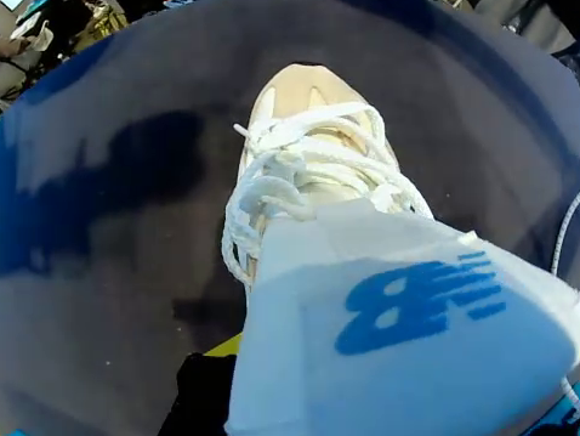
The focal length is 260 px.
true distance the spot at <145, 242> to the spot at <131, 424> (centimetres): 19.8
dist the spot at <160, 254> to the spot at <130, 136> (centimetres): 11.4
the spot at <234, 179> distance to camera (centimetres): 18.8
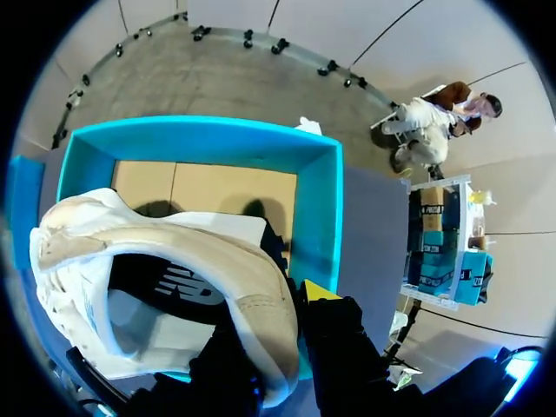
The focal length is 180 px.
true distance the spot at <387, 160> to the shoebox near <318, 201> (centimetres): 153.2
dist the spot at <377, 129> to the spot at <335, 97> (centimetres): 48.4
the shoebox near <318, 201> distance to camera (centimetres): 22.7
